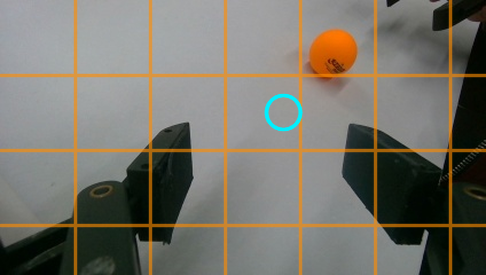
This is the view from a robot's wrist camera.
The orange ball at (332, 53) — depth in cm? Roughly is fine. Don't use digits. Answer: twenty centimetres
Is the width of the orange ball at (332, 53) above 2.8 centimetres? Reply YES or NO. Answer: YES
